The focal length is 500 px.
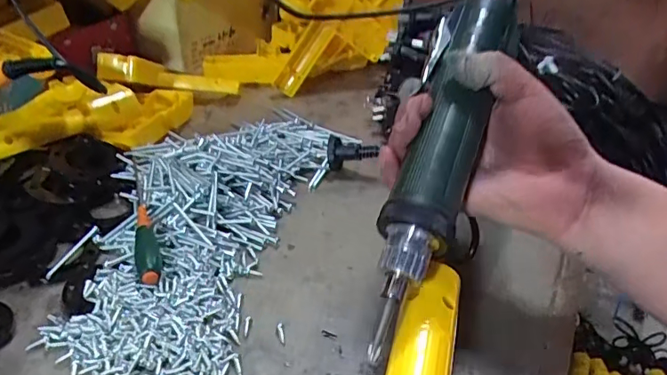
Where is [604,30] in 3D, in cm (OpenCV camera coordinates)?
(28.9, -16.8, 53.4)

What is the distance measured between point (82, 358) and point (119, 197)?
0.551ft

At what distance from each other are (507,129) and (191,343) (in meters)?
0.232

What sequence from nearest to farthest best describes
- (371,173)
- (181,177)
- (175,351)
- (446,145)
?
(446,145), (175,351), (181,177), (371,173)

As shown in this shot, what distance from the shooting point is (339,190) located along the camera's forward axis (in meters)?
0.474

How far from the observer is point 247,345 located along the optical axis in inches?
12.62

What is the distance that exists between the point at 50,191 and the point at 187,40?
335mm

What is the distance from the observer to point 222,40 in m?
0.755

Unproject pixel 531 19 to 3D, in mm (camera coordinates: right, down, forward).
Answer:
(208, -177, 525)

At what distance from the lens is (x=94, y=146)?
45.8cm

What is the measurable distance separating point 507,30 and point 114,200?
1.132 ft

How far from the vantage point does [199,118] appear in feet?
1.999

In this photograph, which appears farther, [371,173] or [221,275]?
[371,173]

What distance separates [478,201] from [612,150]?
1.092 feet

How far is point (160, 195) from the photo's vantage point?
1.368 ft

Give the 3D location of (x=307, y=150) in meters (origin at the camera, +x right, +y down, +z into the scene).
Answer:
(-0.027, -0.037, 0.506)

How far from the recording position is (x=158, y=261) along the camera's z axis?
35.9 cm

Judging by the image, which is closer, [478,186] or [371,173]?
[478,186]

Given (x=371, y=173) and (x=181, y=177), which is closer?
(x=181, y=177)

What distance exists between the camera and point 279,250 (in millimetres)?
398

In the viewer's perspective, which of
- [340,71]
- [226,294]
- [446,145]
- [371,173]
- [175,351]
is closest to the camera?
[446,145]

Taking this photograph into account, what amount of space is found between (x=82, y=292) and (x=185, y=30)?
43.2 centimetres

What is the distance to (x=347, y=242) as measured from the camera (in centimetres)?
40.5
